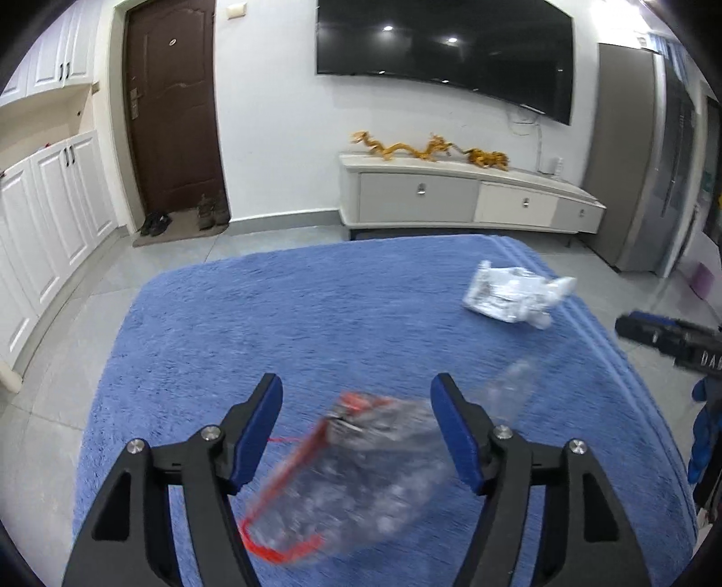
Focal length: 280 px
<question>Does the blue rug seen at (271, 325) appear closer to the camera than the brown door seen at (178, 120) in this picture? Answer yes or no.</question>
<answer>Yes</answer>
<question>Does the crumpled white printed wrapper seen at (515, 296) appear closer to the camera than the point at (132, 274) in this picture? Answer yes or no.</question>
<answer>Yes</answer>
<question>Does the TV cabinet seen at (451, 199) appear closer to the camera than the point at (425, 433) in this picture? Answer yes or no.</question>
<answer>No</answer>
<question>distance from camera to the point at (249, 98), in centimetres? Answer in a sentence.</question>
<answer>Relative to the camera, the point at (249, 98) sits at a depth of 96.9 cm.</answer>
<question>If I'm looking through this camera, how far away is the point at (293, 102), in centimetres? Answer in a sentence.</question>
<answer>Measured from the camera, the point at (293, 102) is 102.6 cm away.</answer>
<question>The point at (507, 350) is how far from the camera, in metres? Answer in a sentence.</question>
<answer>The distance from the camera to the point at (507, 350) is 0.232 m.</answer>
